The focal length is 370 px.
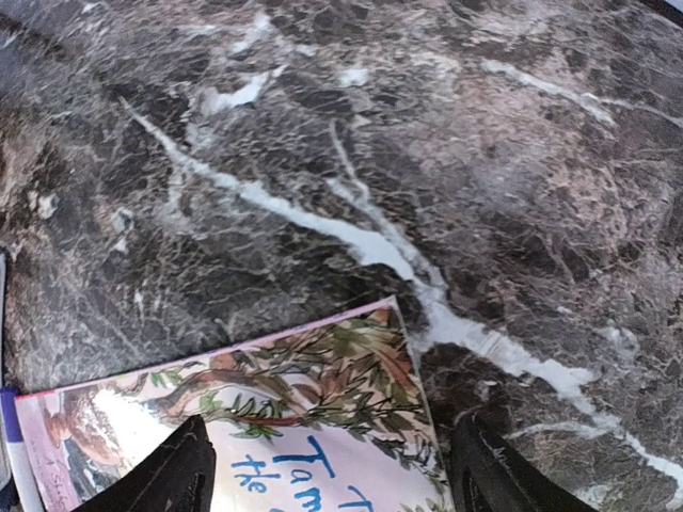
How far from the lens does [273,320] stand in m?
0.11

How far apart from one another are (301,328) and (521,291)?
6.5 centimetres

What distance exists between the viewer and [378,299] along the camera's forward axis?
10.2 cm

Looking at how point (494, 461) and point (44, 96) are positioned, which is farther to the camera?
point (44, 96)

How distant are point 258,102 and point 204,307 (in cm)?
6.9

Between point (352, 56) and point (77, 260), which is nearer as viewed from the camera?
point (352, 56)

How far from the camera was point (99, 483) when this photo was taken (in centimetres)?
11.5

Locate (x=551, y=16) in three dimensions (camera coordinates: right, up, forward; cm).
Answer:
(7.6, 8.3, 9.2)

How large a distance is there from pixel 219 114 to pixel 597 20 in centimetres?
14.1

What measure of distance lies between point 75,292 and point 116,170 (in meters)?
0.05

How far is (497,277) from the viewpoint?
0.10 m

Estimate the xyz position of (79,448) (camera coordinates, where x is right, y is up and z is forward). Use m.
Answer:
(-0.112, -0.085, 0.120)

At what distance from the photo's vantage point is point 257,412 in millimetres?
102

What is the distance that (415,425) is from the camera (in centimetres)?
9.4

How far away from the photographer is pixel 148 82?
4.81 inches

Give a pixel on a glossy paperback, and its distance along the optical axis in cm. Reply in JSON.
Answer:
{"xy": [266, 437], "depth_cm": 10.1}

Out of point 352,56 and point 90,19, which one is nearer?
point 352,56

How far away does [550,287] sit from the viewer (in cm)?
9.2
